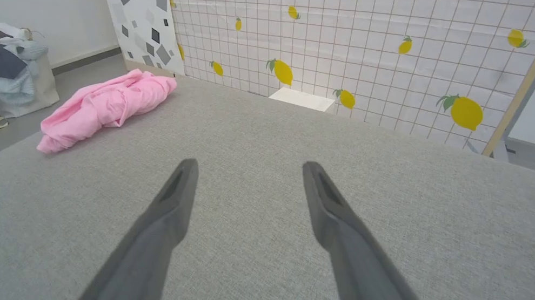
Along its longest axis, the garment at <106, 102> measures 224 millimeters.
